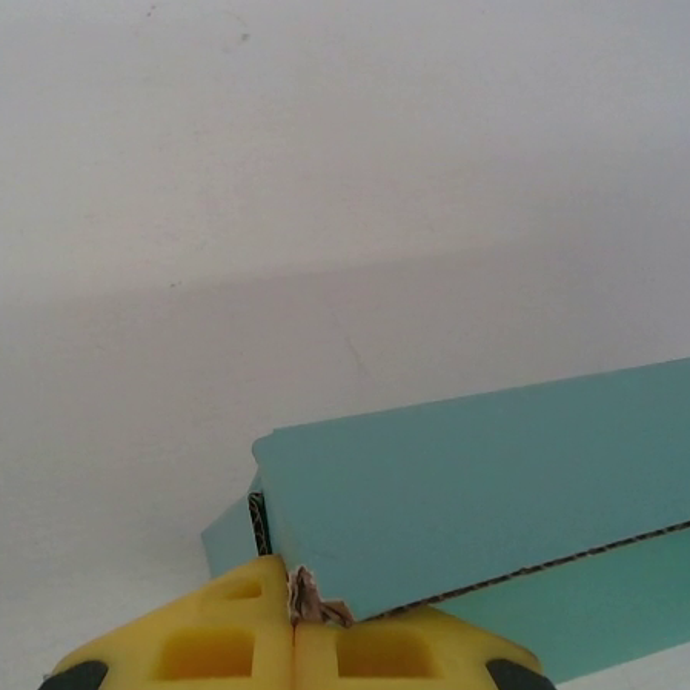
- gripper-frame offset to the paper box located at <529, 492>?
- Right: 3.3 cm, up: 1.7 cm, forward: 0.3 cm
